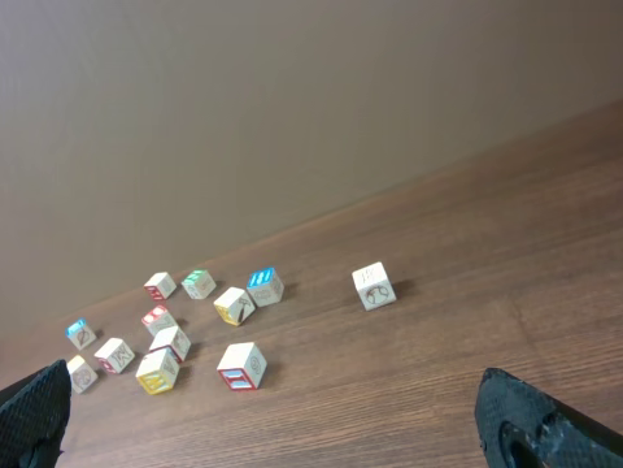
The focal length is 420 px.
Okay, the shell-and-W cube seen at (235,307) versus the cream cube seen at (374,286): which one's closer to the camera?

cream cube

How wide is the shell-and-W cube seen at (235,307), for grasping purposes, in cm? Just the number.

3.8

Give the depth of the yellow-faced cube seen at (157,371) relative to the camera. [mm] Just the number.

423

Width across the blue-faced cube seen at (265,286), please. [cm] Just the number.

3.7

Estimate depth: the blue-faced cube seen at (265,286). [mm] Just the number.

474

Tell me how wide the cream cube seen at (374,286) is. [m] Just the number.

0.029

